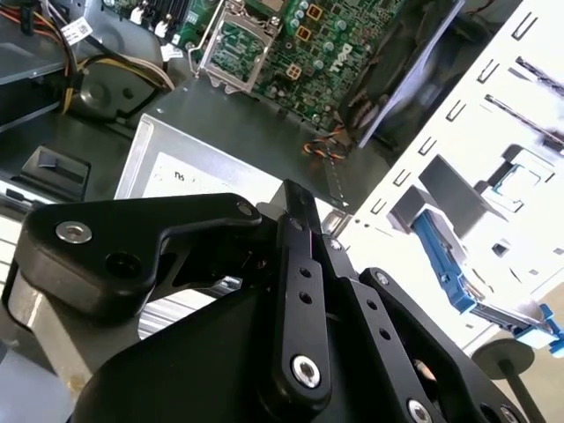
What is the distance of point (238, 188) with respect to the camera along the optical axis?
0.728 ft

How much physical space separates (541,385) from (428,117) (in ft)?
8.449

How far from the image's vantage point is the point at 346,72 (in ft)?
1.048

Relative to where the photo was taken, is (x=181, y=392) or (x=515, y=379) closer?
(x=181, y=392)

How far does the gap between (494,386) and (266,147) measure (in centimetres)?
20.1

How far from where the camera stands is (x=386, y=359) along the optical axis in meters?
0.072

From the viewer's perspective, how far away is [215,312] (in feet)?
0.249

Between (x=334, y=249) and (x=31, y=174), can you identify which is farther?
(x=31, y=174)

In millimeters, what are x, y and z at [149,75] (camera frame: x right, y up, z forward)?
(-124, 127, 325)

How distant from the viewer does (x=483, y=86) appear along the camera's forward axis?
0.173m

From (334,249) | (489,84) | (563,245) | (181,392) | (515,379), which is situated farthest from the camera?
(515,379)

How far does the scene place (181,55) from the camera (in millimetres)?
320

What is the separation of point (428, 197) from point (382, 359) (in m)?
0.335

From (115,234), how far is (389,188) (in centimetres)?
16.3

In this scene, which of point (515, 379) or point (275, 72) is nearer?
point (275, 72)

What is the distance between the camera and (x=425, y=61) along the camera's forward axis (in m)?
0.182

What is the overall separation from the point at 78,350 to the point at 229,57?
30.0 centimetres

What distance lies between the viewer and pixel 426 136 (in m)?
0.187

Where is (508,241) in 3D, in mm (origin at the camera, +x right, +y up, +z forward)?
(284, -38, 431)

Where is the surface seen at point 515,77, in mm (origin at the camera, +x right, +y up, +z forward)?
(219, 125, 322)

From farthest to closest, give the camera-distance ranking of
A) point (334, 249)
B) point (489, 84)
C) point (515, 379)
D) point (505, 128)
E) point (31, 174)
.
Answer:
point (515, 379) > point (505, 128) > point (31, 174) > point (489, 84) > point (334, 249)

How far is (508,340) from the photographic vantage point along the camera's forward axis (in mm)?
1847

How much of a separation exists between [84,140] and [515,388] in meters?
2.343
